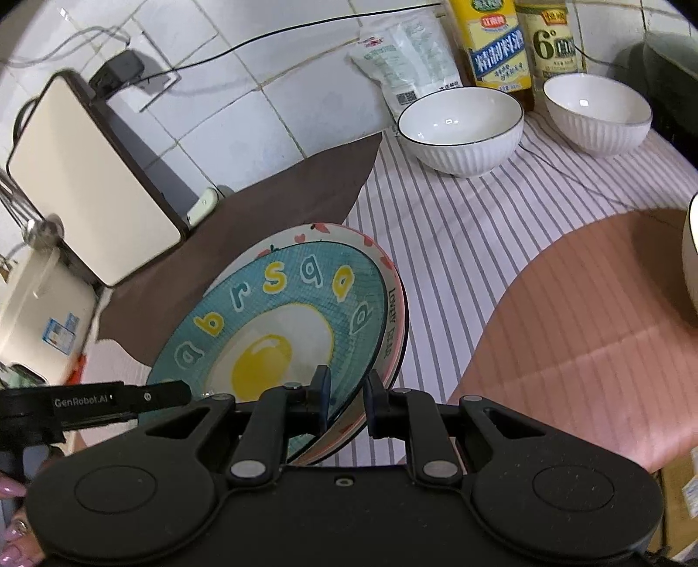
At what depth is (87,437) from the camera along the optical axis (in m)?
0.34

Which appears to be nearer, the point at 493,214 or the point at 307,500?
the point at 307,500

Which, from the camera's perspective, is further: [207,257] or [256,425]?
[207,257]

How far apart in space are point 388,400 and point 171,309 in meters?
0.37

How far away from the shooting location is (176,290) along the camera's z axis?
397mm

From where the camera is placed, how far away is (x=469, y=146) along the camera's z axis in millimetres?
220

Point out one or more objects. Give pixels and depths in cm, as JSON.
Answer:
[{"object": "heart plate", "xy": [393, 301], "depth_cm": 16.5}, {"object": "teal plate", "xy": [279, 332], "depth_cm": 21.8}, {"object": "white packet", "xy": [406, 57], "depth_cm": 28.8}, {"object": "cream appliance", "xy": [87, 175], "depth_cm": 35.3}]

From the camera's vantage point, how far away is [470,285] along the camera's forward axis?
0.734 feet

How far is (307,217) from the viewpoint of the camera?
0.35 m

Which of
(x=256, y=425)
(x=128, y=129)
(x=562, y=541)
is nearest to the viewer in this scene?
(x=562, y=541)

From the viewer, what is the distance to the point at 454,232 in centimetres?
25.3

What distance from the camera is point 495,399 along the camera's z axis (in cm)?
17.6

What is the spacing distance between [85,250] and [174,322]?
0.32 metres

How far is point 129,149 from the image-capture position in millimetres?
375

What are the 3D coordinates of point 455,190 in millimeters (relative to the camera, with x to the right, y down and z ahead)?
(102, -104, 278)

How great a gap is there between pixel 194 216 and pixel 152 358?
0.23m

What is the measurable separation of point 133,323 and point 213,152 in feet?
0.93

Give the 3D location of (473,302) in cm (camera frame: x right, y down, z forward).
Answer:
(9.0, 0.0, 21.7)
